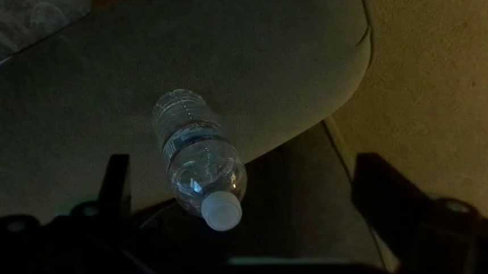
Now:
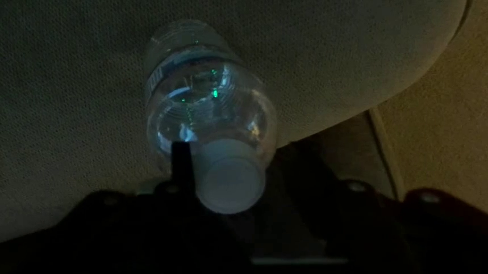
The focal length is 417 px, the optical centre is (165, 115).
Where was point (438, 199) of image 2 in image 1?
on the gripper
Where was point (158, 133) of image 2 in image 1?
[177, 183]
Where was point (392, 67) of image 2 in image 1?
[324, 100]
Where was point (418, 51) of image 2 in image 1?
[340, 88]
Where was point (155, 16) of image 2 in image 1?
[156, 87]
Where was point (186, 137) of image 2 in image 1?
[194, 186]
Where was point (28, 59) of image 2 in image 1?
[68, 126]
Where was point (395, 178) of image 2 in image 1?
[347, 165]
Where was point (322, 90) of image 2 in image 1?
[278, 121]
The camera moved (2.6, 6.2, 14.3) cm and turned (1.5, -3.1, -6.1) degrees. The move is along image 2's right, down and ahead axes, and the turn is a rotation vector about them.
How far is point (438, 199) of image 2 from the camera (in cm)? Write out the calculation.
Same point in image 1: it moves with the camera, so can't triangulate
Depth: about 11.7 cm
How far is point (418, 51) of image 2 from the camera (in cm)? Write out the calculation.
Same point in image 1: (340, 88)
Lens distortion: small
With the camera's turn undone = (340, 88) rotated by (-1.5, 3.1, 6.1) degrees = (368, 119)
Shift in y = 119 - 51 = 68 px
Pixels from centre = 119 - 115 = 4 px
Depth = (focal length * move down - pixels from centre * move ahead) / shift = (417 * 6.2 - 4 * 14.3) / 68 = (2585.4 - 57.2) / 68 = 2528.2 / 68 = 37.2 cm
